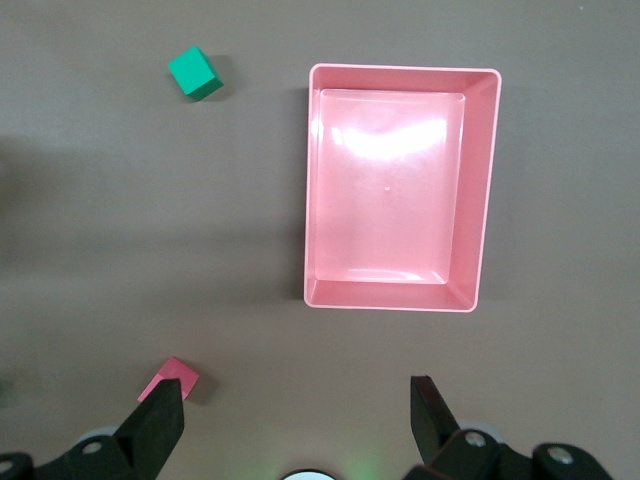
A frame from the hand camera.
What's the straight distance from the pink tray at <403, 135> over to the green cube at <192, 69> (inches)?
around 12.5 in
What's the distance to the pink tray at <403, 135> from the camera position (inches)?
around 23.1 in
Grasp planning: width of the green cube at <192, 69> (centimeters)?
around 5.0 cm
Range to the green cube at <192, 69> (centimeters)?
around 52.9 cm
